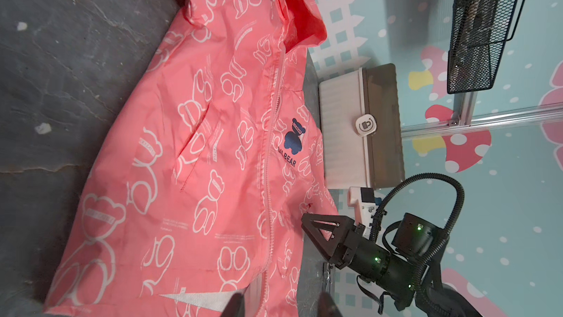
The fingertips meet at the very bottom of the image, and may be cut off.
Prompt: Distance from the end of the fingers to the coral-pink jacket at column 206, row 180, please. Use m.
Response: 0.189 metres in a straight line.

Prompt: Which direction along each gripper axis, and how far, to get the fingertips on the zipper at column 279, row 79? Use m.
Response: The fingertips will meet the zipper at column 279, row 79 after a gripper-frame move of 0.005 metres right, 0.037 metres up and 0.380 metres forward.

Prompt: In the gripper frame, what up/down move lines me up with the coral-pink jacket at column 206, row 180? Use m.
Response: Shift 0.037 metres down.

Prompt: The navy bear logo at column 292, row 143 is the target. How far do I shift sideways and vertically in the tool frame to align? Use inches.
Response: It's 1.3 inches right and 2.9 inches down in the gripper's frame.

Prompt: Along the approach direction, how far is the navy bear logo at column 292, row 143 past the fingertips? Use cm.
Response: 37.5 centimetres more.

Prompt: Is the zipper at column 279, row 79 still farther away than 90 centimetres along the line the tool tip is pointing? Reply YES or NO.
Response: NO.

